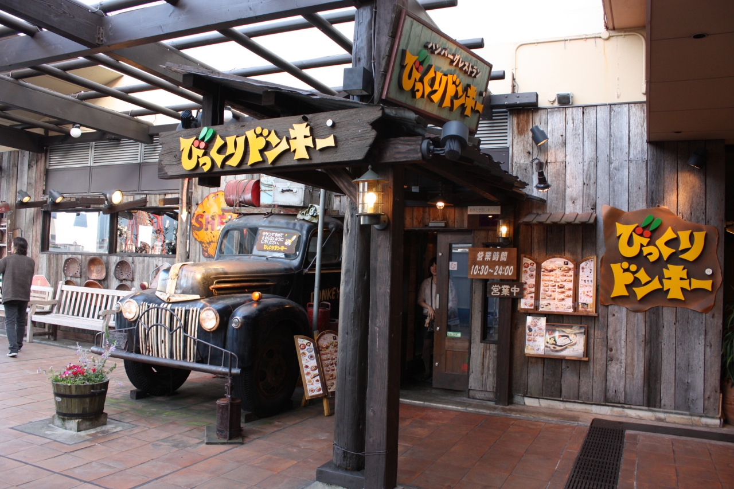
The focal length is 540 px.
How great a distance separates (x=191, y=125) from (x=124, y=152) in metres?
6.14

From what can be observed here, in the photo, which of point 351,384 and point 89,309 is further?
point 89,309

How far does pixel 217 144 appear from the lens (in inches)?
168

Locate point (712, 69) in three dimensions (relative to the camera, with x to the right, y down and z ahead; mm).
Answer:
(2402, -1220, 3736)

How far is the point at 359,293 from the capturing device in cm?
420

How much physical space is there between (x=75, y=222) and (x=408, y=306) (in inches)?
263

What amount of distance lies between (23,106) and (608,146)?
25.7ft

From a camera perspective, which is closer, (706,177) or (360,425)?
(360,425)

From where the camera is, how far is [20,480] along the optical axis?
3.88 m

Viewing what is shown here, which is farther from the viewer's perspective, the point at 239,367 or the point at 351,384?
the point at 239,367

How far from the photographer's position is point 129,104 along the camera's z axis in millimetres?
9750

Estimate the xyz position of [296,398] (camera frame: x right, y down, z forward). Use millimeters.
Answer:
(-871, 1897, 6609)

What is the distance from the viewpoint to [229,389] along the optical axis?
4.95 m

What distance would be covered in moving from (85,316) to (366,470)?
23.8ft

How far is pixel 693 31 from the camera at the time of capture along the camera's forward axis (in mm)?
3197

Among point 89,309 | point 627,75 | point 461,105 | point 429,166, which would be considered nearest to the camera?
point 429,166

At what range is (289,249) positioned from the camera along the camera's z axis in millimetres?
7074

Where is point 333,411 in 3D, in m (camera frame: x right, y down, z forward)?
(-0.38, 1.88, 6.05)

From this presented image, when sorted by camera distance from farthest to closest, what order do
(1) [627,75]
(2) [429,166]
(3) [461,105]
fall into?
(1) [627,75] > (3) [461,105] > (2) [429,166]

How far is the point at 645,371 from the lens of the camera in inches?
237

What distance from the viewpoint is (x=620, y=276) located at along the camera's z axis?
20.0 feet

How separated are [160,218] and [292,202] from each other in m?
3.28

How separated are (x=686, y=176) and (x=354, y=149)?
13.8 ft
